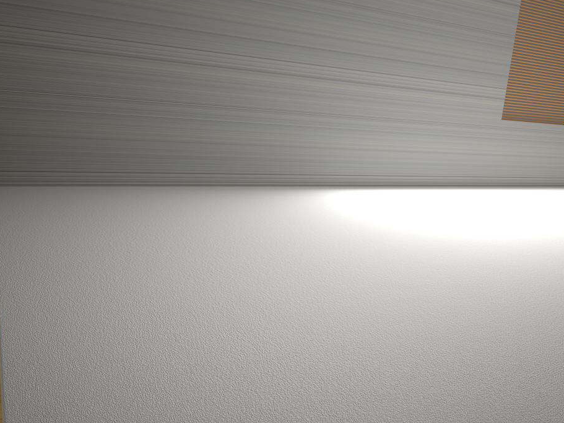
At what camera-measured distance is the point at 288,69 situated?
160 inches

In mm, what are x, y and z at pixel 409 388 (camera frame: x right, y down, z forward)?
(353, 488, 1546)

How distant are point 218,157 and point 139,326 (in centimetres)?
237

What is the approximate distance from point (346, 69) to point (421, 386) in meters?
3.20

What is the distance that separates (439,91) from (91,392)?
4209mm

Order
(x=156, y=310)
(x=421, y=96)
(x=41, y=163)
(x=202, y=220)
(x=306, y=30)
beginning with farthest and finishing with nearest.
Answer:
(x=421, y=96)
(x=306, y=30)
(x=41, y=163)
(x=202, y=220)
(x=156, y=310)

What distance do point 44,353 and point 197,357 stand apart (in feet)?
1.37

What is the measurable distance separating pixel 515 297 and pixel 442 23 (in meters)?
3.08

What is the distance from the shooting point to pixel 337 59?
4.25 m

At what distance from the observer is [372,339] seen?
1.82m

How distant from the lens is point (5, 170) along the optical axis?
3.36 metres

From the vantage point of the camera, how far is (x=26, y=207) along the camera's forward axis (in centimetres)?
297

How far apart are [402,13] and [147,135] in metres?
2.34

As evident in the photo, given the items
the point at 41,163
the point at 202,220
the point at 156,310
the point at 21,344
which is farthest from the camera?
the point at 41,163

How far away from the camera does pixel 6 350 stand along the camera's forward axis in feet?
5.02

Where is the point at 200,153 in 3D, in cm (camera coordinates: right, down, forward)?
(-59, -41, 392)

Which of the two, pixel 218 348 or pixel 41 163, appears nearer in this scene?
pixel 218 348

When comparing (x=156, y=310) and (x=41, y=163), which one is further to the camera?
(x=41, y=163)

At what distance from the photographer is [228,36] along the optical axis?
380 centimetres

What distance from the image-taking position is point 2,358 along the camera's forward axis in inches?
58.4

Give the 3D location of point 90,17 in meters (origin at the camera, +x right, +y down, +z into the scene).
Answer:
(-1.20, -1.21, 3.35)

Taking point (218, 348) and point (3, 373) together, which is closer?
point (3, 373)

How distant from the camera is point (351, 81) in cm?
437
